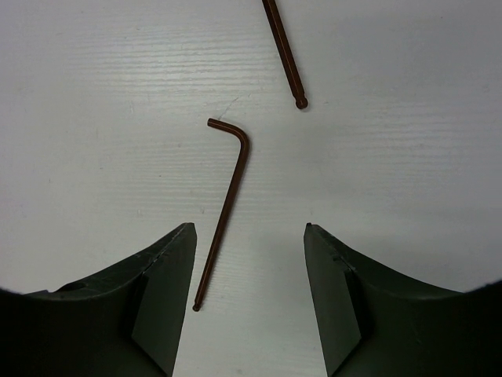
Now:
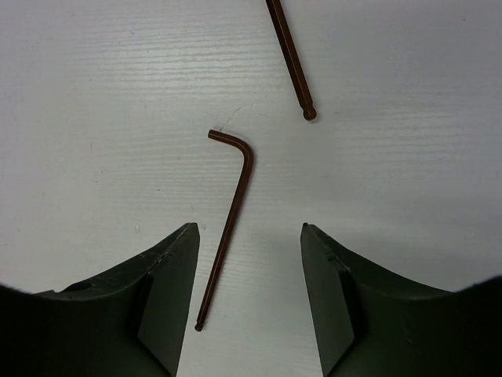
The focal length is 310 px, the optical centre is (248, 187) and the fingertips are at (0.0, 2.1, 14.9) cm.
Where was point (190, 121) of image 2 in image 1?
[191, 110]
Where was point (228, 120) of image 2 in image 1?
[226, 109]
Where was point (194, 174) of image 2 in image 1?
[193, 161]
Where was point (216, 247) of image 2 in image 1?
[214, 228]
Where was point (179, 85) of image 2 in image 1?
[180, 77]
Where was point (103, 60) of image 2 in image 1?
[110, 53]
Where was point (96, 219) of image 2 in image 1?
[100, 205]
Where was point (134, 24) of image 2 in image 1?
[139, 21]
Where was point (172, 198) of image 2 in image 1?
[173, 183]
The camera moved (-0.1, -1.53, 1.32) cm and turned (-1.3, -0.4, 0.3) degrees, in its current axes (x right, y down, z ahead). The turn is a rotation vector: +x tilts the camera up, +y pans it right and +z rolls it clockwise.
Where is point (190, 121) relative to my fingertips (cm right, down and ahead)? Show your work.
Match in image 1: (191, 110)
Lens distortion: small
Corrected for the turn = (191, 110) rotated by (1.3, 0.4, -0.3) degrees = (192, 103)
Parallax in y = 103 - 121 = -18 px
Pixels from centre = 103 - 187 = -84 px
Depth = (focal length · move down - pixels from centre · move ahead) / parallax = (310 · (-1.53) - (-84) · 1.32) / (-18) = (-474.3 - (-110.88)) / (-18) = -363.42 / (-18) = 20.2 cm
Right of the camera = (x - centre x) · depth / focal length = (190 - 248) · 20.2 / 310 = -3.8 cm
Down from the camera = (y - centre y) · depth / focal length = (121 - 187) · 20.2 / 310 = -4.3 cm
From the fingertips = (right, down, depth) - fingertips = (-3.8, -4.3, 20.2) - (0.0, 2.1, 14.9) = (-3.8, -6.4, 5.3) cm
Would the fingertips close on that exact spot? no
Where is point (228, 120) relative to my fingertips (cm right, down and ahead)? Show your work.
Match in image 1: (226, 109)
Lens distortion: small
Corrected for the turn = (226, 109) rotated by (1.3, 0.4, -0.3) degrees = (228, 102)
Parallax in y = 102 - 120 = -18 px
Pixels from centre = 102 - 187 = -85 px
Depth = (focal length · move down - pixels from centre · move ahead) / parallax = (310 · (-1.53) - (-85) · 1.32) / (-18) = (-474.3 - (-112.2)) / (-18) = -362.1 / (-18) = 20.1 cm
Right of the camera = (x - centre x) · depth / focal length = (228 - 248) · 20.1 / 310 = -1.3 cm
Down from the camera = (y - centre y) · depth / focal length = (120 - 187) · 20.1 / 310 = -4.3 cm
From the fingertips = (right, down, depth) - fingertips = (-1.3, -4.3, 20.1) - (0.0, 2.1, 14.9) = (-1.3, -6.4, 5.2) cm
Would the fingertips close on that exact spot? no
